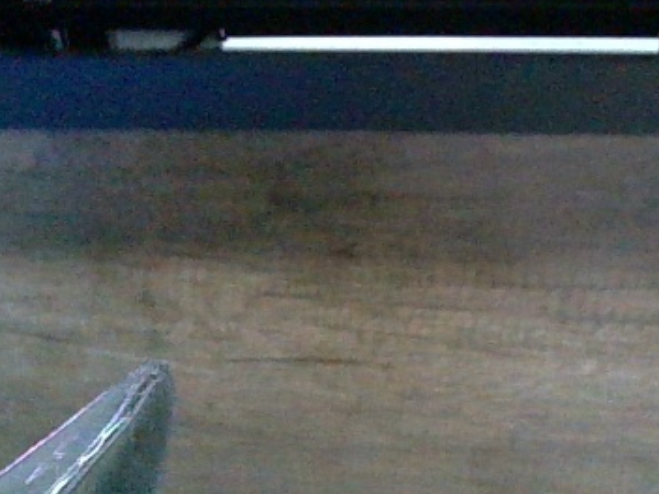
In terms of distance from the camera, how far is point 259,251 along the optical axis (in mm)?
264

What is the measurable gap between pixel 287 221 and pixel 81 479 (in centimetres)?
18.0

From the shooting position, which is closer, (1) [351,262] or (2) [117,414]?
(2) [117,414]

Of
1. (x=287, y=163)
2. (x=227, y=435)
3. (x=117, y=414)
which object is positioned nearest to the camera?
(x=117, y=414)

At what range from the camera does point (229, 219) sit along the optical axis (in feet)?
0.852

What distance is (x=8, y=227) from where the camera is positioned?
27.2cm

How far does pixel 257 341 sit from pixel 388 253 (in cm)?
6.3

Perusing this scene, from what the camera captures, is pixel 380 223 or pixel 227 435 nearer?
pixel 380 223

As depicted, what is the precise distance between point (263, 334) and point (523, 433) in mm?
109

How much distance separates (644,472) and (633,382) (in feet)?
0.158

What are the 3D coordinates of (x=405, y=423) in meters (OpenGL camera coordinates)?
(0.030, -0.070, -0.295)

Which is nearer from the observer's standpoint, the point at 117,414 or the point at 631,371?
the point at 117,414

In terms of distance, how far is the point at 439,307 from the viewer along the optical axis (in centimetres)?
26.5

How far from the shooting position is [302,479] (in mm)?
319

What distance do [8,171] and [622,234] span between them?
8.18 inches

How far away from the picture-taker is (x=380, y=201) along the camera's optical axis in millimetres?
248

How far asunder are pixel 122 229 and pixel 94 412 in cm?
18.4

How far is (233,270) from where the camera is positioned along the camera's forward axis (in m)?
0.269

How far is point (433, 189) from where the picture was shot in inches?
9.56

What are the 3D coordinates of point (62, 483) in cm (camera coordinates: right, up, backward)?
(-2.6, -2.4, -7.8)

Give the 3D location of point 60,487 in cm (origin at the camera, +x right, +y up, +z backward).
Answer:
(-2.6, -2.4, -7.8)

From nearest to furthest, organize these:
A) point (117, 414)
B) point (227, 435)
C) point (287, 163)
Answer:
1. point (117, 414)
2. point (287, 163)
3. point (227, 435)

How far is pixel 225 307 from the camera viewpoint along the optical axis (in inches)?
10.91
